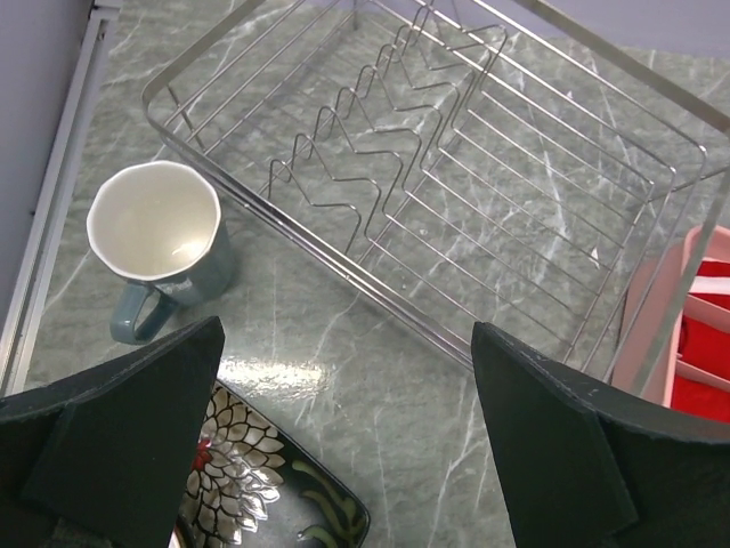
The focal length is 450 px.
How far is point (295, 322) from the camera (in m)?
0.390
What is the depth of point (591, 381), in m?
0.094
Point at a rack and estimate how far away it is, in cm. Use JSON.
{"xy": [480, 170], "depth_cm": 46.4}
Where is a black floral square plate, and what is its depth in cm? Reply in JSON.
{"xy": [257, 491], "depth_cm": 33.5}
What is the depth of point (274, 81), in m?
0.466
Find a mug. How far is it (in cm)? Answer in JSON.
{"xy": [155, 225], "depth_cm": 33.5}
